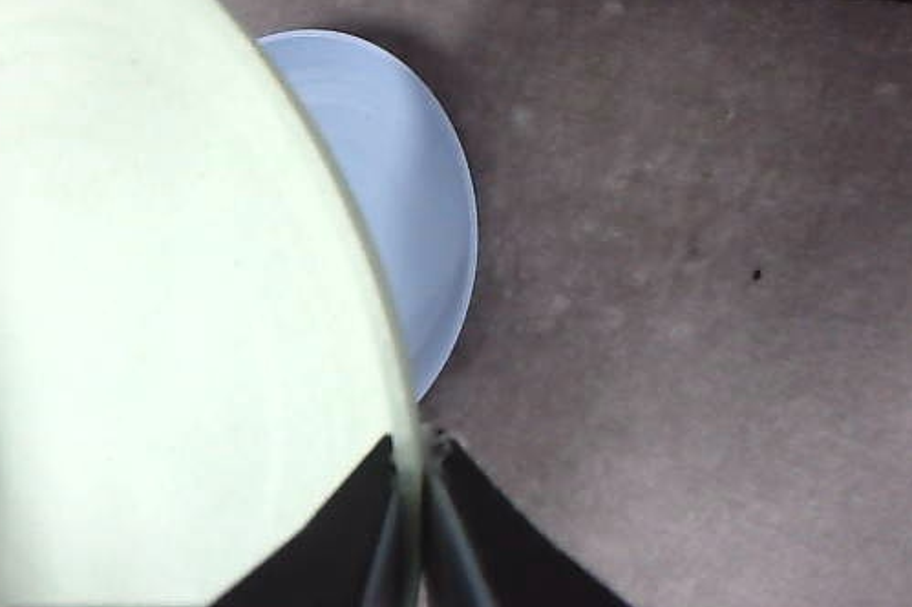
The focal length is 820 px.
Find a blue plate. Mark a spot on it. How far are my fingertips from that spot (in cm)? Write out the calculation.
Where the fingertips would meet: pixel (423, 456), depth: about 13.4 cm
Blue plate: pixel (395, 145), depth: about 37.8 cm
Forward = object depth - fingertip depth = 37.8 - 13.4 = 24.4 cm
Right of the fingertips: about -1.3 cm
Down from the fingertips: about -9.6 cm
Straight-line distance = sqrt(forward^2 + right^2 + down^2) = sqrt(24.4^2 + (-1.3)^2 + (-9.6)^2) = 26.3 cm
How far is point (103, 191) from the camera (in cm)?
16.1
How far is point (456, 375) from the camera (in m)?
0.363
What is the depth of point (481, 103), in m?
0.364
